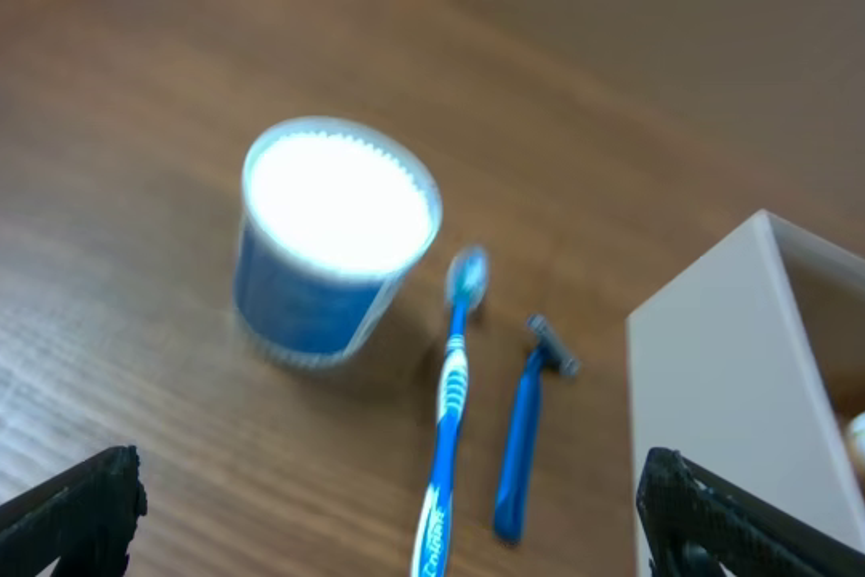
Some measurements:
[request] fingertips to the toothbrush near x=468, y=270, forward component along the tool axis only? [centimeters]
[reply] 20
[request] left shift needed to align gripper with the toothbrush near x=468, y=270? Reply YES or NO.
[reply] NO
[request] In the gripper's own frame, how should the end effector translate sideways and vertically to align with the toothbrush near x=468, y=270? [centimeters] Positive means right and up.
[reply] 4, -5
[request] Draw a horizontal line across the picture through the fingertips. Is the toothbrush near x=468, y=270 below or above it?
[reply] above
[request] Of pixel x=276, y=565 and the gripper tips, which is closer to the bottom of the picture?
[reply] pixel x=276, y=565
